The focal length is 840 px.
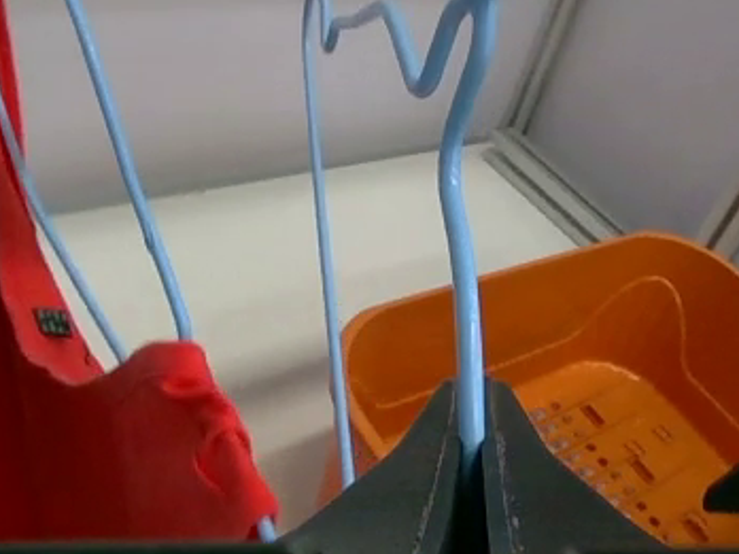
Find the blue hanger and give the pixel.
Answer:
(453, 206)

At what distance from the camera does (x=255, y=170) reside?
0.91m

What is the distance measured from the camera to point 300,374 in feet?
2.29

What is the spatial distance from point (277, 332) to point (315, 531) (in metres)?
0.65

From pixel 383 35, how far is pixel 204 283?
32.7 cm

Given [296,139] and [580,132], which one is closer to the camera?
[296,139]

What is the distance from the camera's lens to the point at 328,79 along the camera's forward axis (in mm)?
879

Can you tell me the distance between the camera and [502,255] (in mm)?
883

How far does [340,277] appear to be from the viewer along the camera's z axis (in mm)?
799

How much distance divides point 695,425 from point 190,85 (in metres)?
0.55

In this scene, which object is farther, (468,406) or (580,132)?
(580,132)

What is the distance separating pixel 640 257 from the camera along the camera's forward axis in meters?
0.68

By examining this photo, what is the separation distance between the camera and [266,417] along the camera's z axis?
657mm

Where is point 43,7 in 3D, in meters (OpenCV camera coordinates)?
(-0.246, -0.205, 0.675)

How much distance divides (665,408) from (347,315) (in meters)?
0.30

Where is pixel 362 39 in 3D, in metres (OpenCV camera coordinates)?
(-0.006, -0.243, 0.868)

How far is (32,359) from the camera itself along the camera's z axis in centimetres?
35.4

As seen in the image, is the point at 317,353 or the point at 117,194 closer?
the point at 317,353
